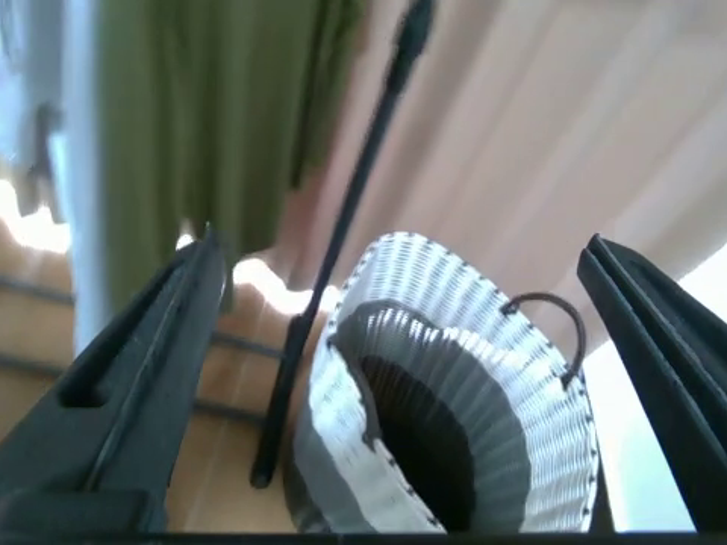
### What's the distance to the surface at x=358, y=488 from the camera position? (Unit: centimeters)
61.4 centimeters

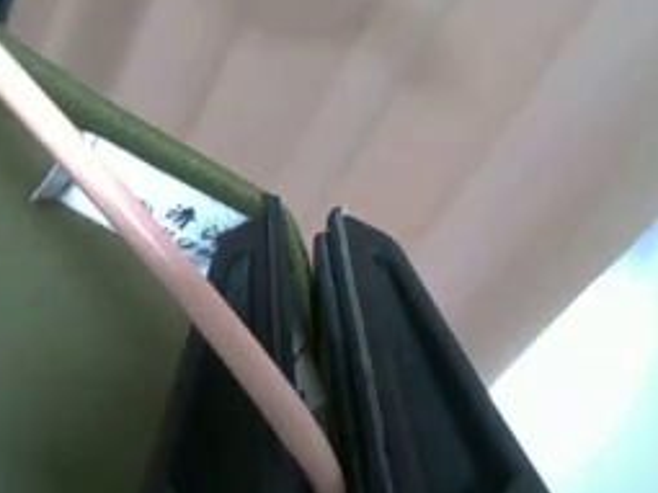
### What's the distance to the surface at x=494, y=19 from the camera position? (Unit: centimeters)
86.7 centimeters

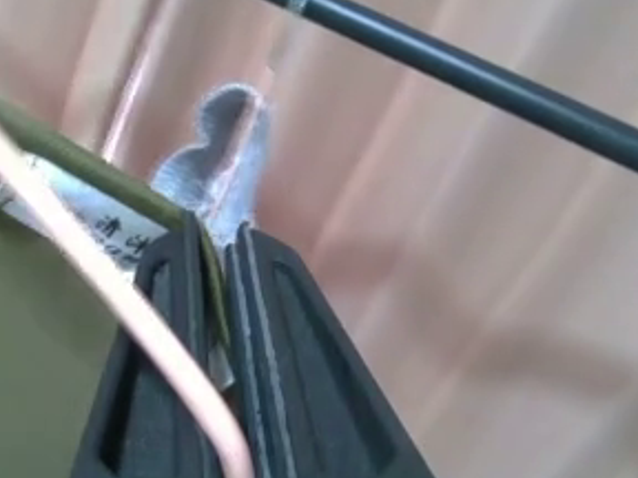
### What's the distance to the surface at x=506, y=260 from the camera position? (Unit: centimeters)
79.8 centimeters

